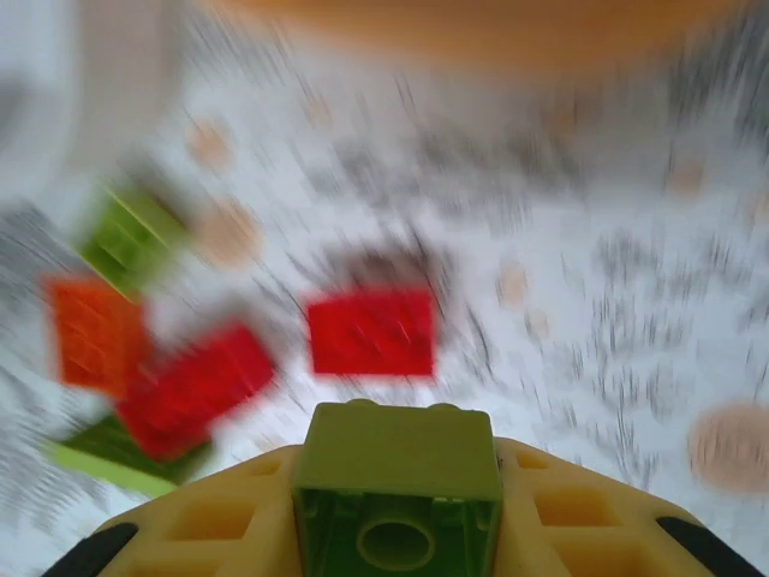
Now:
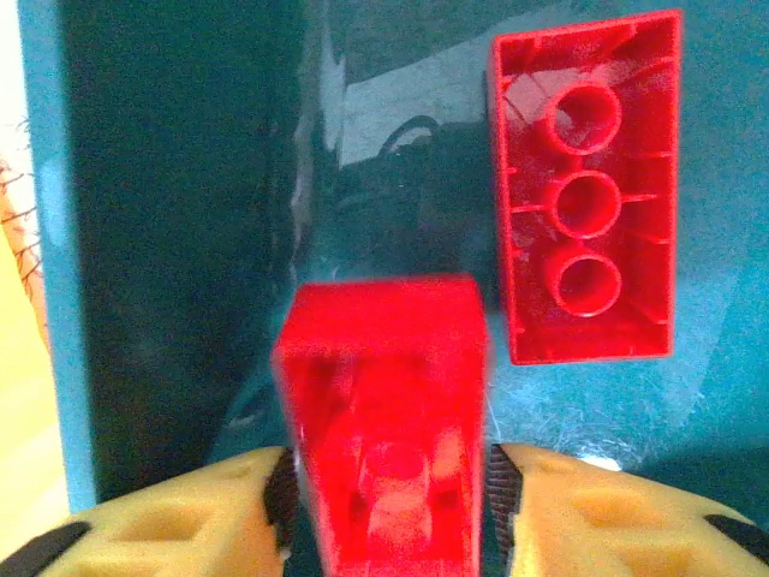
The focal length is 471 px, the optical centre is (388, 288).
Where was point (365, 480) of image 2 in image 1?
out of view
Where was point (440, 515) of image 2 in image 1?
moved
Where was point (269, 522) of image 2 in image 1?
on the gripper
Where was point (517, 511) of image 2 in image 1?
on the gripper
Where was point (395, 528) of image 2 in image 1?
out of view
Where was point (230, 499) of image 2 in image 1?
on the gripper
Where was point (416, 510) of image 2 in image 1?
out of view
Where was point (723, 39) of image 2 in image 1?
out of view
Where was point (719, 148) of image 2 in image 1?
out of view
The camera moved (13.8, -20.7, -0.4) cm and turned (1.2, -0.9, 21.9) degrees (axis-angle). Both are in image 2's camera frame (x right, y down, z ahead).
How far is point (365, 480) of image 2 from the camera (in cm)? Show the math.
Match in image 1: out of view, so can't triangulate
Depth ≈ 8.4 cm
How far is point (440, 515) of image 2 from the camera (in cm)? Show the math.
Match in image 1: it moved, so can't triangulate
Depth ≈ 8.5 cm
